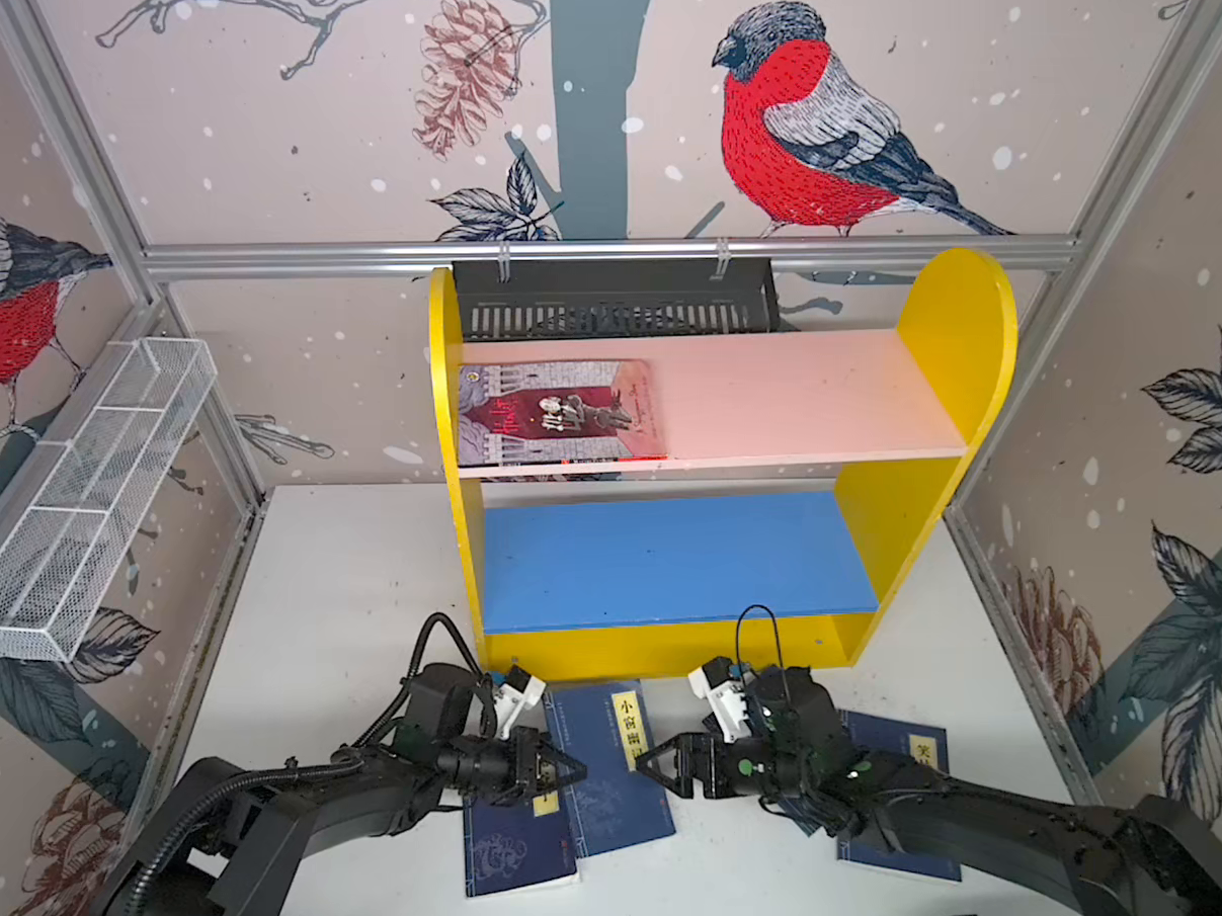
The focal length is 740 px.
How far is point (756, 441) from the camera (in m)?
0.706
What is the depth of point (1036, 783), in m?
0.911
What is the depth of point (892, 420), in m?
0.729
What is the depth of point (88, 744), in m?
0.866
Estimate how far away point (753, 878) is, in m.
0.833
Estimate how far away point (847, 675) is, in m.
1.003
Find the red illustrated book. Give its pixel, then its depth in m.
(512, 413), 0.719 m
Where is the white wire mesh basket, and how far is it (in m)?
(120, 438), 0.857 m
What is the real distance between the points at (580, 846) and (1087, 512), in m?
0.758
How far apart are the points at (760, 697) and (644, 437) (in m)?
0.273
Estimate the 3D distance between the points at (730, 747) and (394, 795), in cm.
34.6
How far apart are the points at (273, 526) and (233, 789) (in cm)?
77.2
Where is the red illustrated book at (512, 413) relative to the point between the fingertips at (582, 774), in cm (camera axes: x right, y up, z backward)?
-7.1, 38.9, 11.8
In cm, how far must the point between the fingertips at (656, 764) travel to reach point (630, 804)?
5.4
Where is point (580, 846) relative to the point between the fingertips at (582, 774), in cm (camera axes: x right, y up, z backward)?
-0.3, -6.4, 4.3
